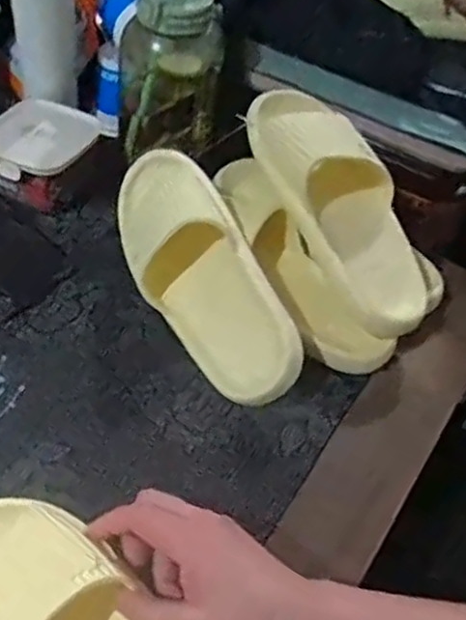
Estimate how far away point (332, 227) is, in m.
0.593
